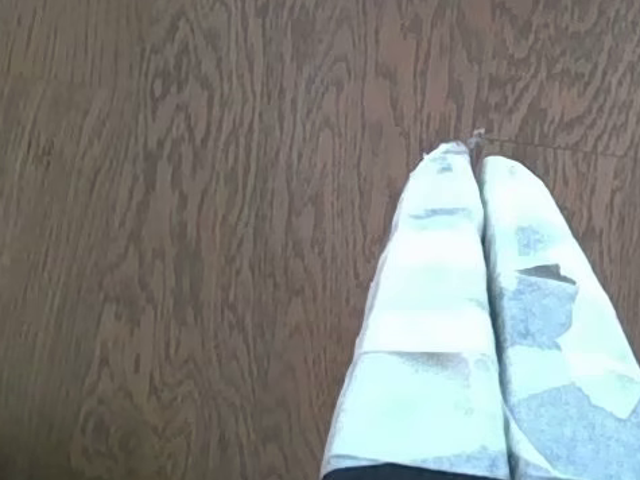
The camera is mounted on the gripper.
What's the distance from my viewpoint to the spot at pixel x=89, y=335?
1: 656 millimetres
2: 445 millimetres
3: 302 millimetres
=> 1
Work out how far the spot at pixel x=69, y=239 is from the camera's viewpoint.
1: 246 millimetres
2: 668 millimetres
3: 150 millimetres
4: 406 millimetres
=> 2
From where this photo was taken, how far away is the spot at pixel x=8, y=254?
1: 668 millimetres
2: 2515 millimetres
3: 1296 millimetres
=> 1
